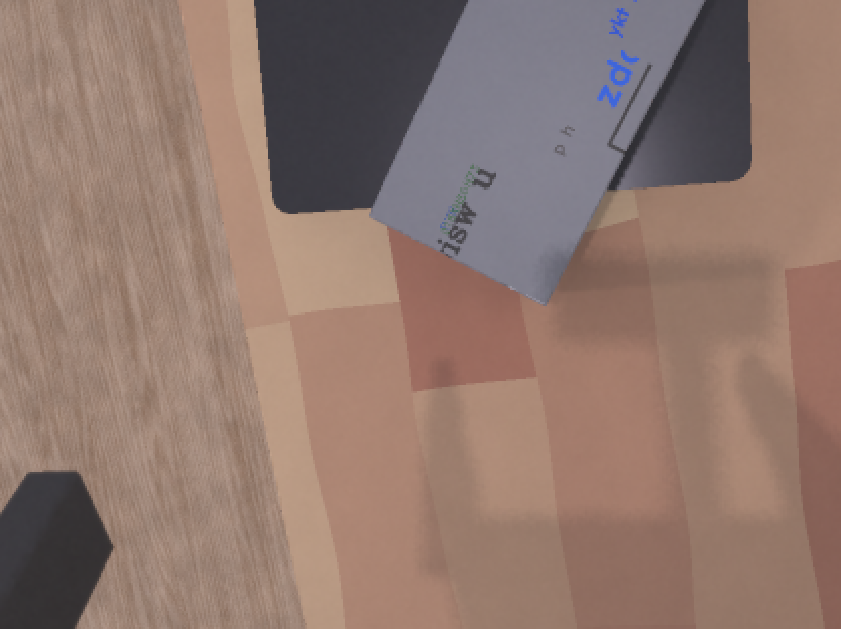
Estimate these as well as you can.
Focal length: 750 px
Compared with the fingertips, the box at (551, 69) sits off to the side by 30 millimetres right.
The forward distance from the fingertips along the approach axis to the box is 225 millimetres.
Looking down the gripper's axis, the fingertips are behind pixel (392, 615) by 169 millimetres.
Taken left-right from the claw, pixel (787, 144) is located 139 millimetres right.
To line the gripper up with pixel (392, 615), it needs to move 41 millimetres left.
Relative to my fingers, pixel (692, 67) is on my right.
